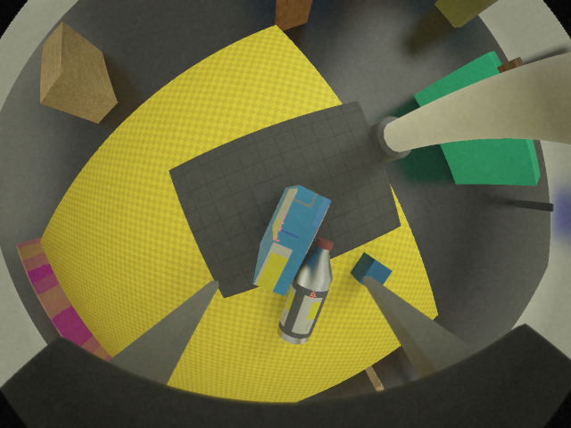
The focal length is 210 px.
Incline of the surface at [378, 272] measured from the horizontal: 0 deg
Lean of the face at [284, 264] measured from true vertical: 90 deg
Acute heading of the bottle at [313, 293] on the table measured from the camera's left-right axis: 75 deg
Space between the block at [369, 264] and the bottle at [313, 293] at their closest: 2 in
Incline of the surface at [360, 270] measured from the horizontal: 89 deg
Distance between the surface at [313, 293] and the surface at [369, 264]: 5 in
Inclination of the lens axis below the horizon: 82 deg
